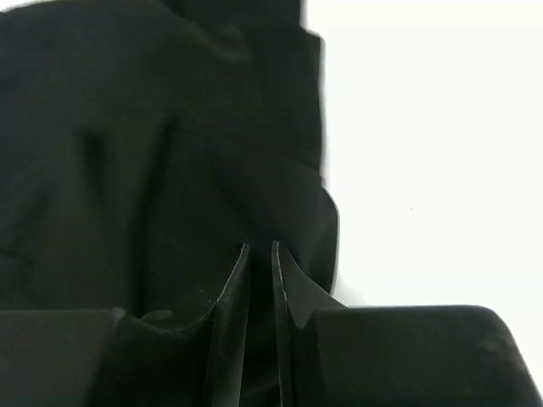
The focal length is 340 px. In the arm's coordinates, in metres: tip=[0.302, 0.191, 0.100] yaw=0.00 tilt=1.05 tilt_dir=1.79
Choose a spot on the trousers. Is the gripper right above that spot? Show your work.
Trousers: at (153, 153)
Going straight down, the gripper lands at: (306, 250)
Error right in the image ≈ -0.071 m
Error up in the image ≈ 0.056 m
Image right, in the arm's axes = (cos(yaw), sin(yaw)) = (cos(0.00), sin(0.00)) = (1.000, 0.000)
Image up, in the arm's axes = (-sin(yaw), cos(yaw)) = (0.000, 1.000)
Move = error right × image right + error up × image up = -0.071 × (1.000, 0.000) + 0.056 × (0.000, 1.000) = (-0.071, 0.056) m
Target = tip + move = (0.302, 0.191) + (-0.071, 0.056) = (0.231, 0.247) m
Distance to move = √((-0.071)² + 0.056²) = 0.090 m
Lined up (within 0.02 m)? 0.090 ≥ 0.02, so no
